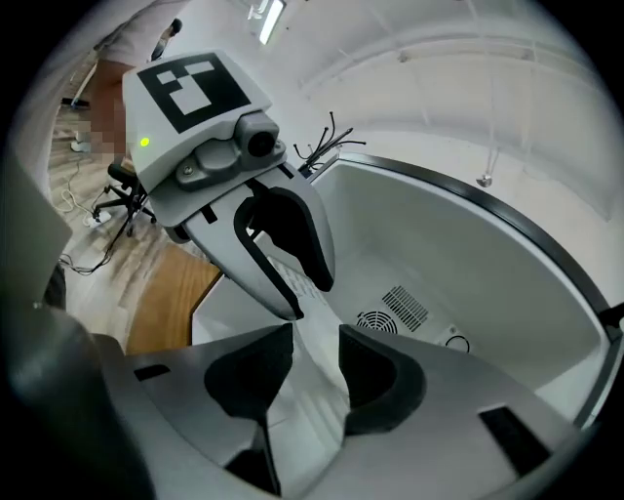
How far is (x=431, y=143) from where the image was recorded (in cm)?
216.6

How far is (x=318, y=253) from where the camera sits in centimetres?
12.8

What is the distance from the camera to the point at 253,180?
11.4 cm

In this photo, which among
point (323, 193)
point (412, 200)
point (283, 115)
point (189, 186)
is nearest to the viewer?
point (189, 186)

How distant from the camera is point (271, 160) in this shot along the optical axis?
115 mm

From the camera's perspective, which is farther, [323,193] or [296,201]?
[323,193]

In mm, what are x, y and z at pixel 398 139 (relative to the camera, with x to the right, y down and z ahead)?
(2051, -2699, 2778)

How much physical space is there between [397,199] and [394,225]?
0.193 feet

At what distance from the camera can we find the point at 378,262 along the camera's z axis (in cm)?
32.9

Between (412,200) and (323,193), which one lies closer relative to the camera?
(412,200)

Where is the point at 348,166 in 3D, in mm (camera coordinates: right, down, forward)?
(55, -133, 212)

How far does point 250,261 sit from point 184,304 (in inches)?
14.41

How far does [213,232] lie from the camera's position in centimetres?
9.5

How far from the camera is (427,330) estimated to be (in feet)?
0.689

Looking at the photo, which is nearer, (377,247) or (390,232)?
(390,232)

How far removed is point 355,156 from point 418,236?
0.520ft

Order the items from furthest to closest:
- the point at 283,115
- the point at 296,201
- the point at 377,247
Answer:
1. the point at 283,115
2. the point at 377,247
3. the point at 296,201

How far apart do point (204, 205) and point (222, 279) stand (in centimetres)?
19.2

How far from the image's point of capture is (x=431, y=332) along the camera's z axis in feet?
0.669

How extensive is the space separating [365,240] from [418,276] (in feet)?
0.488

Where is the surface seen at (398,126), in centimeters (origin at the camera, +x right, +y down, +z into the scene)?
(194.3, -284.7, 250.8)

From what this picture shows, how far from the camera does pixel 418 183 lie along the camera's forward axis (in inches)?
5.17

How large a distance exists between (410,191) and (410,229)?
0.070m
